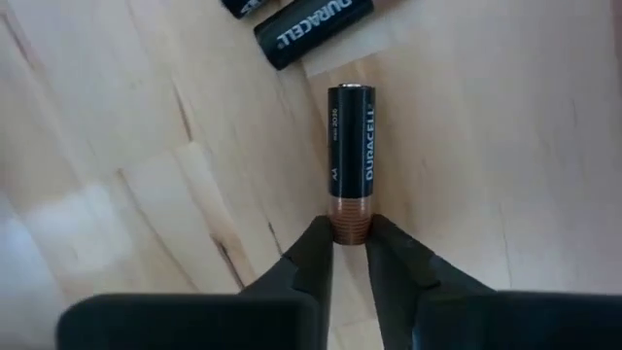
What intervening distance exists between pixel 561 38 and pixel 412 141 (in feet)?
0.129

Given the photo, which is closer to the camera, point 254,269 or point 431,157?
point 431,157

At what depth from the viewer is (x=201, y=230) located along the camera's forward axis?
4.02 inches

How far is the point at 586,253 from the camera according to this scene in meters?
0.083

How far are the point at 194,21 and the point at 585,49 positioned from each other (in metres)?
0.097

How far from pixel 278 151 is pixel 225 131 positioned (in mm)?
17

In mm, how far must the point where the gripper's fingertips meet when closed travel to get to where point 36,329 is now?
128

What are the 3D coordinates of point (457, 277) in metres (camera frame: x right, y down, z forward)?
(0.030, 0.021, 0.065)

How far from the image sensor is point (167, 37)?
3.47 inches

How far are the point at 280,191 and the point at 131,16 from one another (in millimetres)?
65

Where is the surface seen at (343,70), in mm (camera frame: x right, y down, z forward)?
(7, -27, 79)

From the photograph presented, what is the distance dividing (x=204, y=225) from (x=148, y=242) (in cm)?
2.3

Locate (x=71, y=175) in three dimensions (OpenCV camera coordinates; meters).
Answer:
(-0.081, -0.001, 0.104)

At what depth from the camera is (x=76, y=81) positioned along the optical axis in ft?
0.313

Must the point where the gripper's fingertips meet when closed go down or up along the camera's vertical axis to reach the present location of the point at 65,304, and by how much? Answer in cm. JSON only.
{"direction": "down", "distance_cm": 3.0}

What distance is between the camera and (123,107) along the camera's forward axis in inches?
3.75

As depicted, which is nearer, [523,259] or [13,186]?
[523,259]

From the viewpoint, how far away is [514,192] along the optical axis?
0.266 feet

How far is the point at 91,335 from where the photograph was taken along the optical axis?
36 millimetres

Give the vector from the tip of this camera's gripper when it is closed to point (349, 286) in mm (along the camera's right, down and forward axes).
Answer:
(0, 14, -15)

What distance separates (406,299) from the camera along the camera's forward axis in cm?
6.7

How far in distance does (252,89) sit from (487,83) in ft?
0.198

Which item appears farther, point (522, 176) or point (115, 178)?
point (115, 178)

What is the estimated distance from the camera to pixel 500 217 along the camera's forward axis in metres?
0.083

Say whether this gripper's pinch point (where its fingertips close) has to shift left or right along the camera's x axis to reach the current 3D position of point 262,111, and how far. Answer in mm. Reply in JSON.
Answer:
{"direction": "left", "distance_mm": 25}
